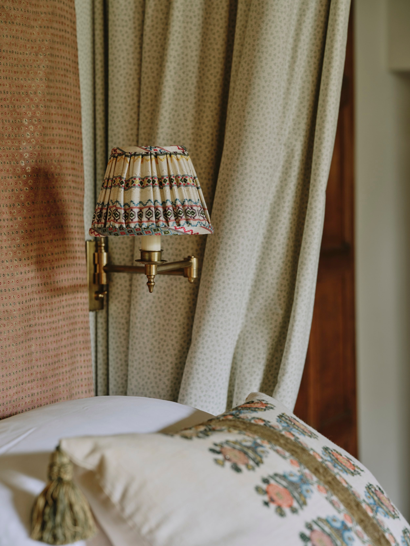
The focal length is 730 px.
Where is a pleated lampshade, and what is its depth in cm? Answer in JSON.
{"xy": [150, 195], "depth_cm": 108.4}
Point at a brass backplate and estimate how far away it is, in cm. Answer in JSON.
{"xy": [90, 278], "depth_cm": 135.5}
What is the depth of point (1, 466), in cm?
90.6
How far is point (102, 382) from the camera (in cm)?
139.7
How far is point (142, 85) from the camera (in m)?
1.332
